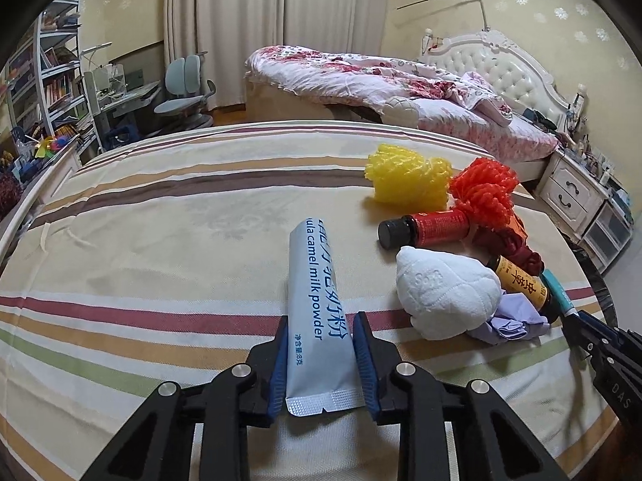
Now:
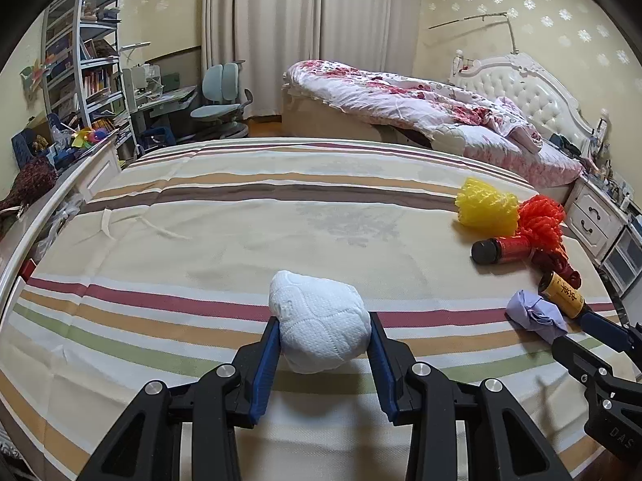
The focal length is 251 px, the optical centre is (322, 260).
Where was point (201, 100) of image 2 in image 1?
[165, 95]
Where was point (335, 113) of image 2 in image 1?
[290, 96]
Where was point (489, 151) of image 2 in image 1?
[450, 123]
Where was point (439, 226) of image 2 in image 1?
[345, 206]
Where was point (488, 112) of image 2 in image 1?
[451, 85]
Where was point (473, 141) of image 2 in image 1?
[430, 114]
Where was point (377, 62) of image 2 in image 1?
[343, 44]
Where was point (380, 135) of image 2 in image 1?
[333, 116]
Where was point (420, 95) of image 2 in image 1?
[375, 71]
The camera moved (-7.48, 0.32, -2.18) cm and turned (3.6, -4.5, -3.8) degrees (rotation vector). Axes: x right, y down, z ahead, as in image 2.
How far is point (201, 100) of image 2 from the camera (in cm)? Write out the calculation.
Match in image 1: (165, 95)
Lens distortion: too large to triangulate
Depth ≈ 188.6 cm
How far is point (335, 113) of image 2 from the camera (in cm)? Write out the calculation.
Match in image 1: (290, 96)
Lens distortion: too large to triangulate
Depth ≈ 101.4 cm
